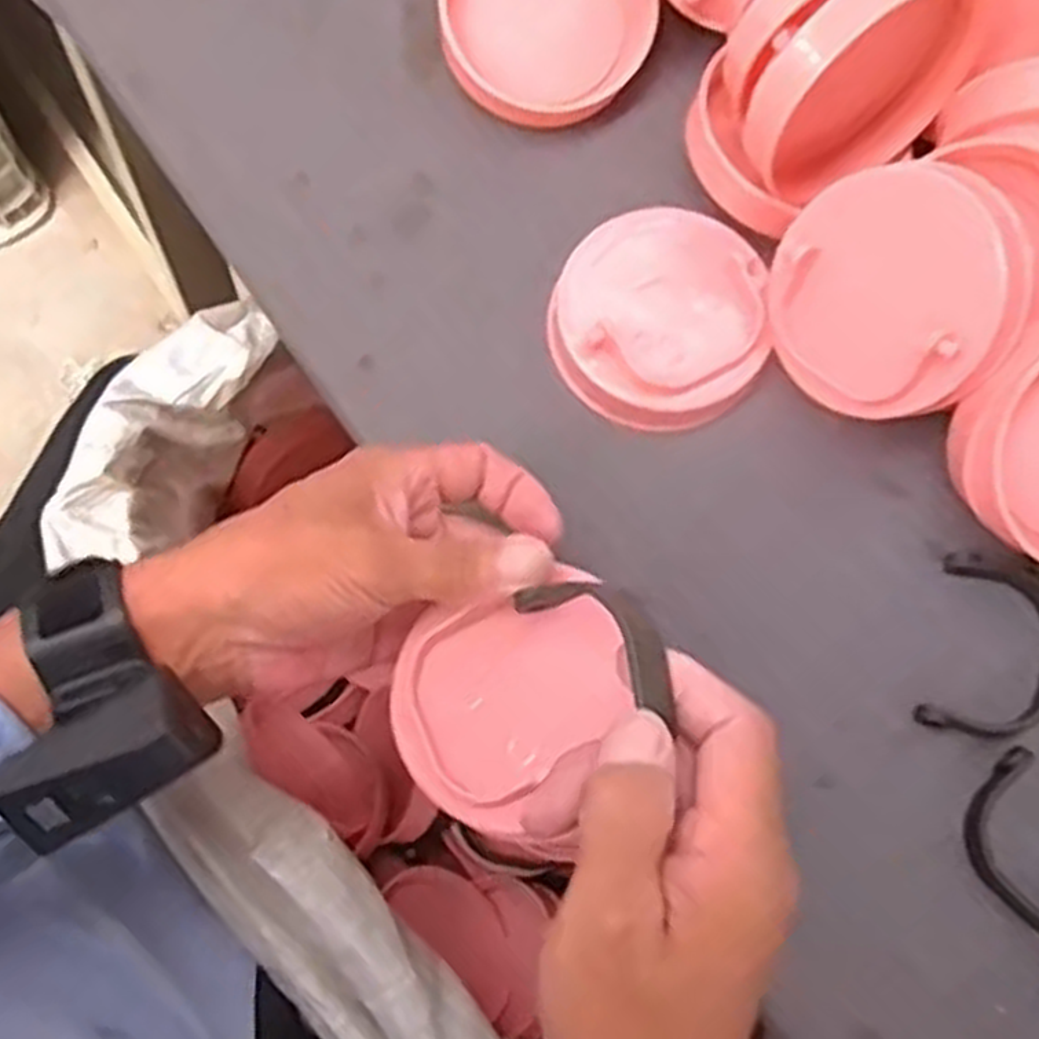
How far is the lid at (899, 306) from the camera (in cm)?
43.2
